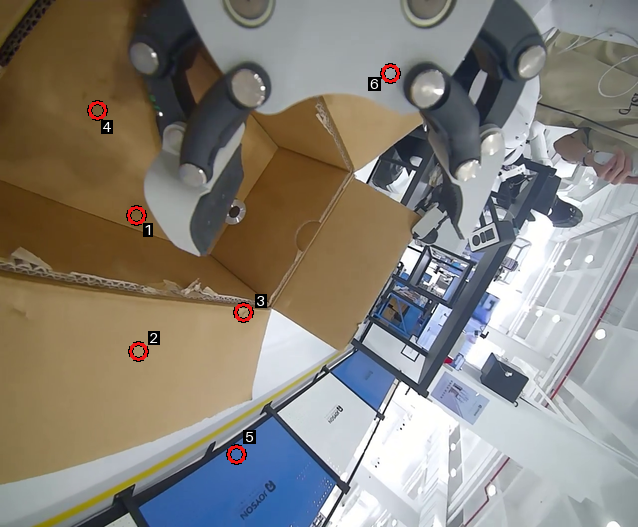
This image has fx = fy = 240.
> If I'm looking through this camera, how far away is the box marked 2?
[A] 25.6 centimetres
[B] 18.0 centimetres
B
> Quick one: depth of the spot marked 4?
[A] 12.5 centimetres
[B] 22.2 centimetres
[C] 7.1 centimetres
B
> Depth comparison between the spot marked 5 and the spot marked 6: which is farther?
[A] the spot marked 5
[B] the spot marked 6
A
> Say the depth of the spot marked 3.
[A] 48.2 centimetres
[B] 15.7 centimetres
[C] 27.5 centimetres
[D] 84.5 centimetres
C
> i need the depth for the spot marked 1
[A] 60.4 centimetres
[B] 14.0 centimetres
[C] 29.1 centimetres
C
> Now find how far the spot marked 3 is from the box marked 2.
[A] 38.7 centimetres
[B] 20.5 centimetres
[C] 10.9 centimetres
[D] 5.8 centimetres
C
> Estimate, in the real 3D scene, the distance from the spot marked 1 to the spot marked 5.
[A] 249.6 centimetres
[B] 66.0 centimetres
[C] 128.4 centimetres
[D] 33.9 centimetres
A
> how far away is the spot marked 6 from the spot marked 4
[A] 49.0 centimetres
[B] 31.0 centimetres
B
